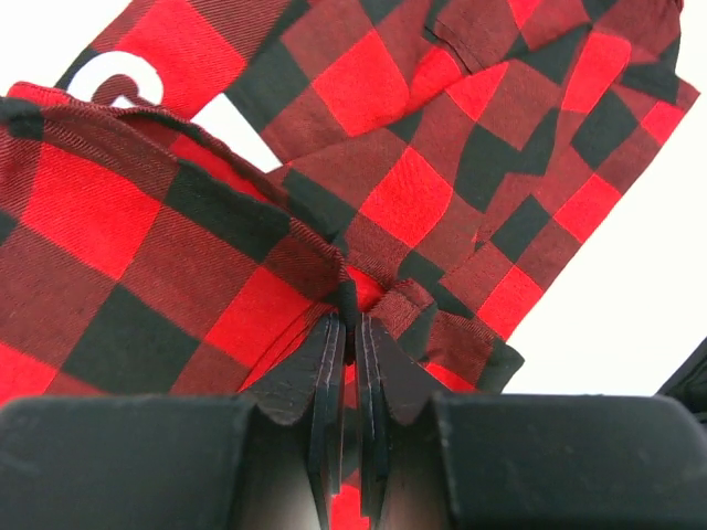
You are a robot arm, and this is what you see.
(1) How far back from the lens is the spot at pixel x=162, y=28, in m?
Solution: 0.168 m
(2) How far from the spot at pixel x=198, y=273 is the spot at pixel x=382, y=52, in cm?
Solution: 12.5 cm
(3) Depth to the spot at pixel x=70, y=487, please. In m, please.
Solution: 0.029 m
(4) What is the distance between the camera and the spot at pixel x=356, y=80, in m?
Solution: 0.194 m
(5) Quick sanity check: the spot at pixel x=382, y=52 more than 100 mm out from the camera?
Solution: yes
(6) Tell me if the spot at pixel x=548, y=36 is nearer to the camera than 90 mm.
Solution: no
